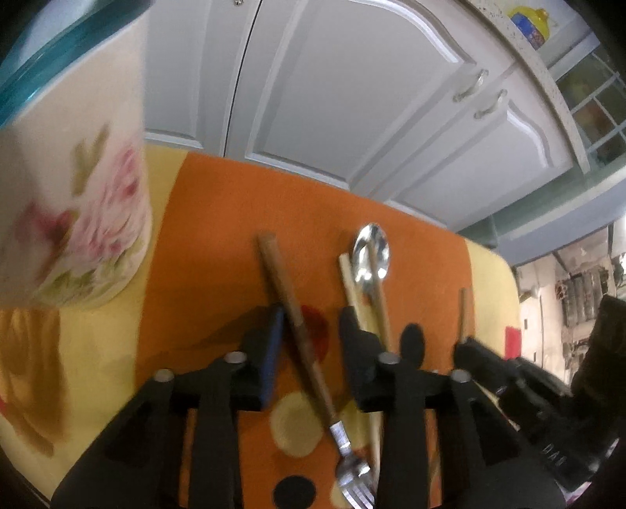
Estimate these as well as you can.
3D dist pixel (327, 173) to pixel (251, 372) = 0.642m.
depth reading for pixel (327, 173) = 0.650m.
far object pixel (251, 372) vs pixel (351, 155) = Pixel (351, 155).
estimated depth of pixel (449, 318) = 0.175m.
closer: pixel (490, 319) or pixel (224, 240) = Pixel (224, 240).
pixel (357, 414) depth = 0.123m.
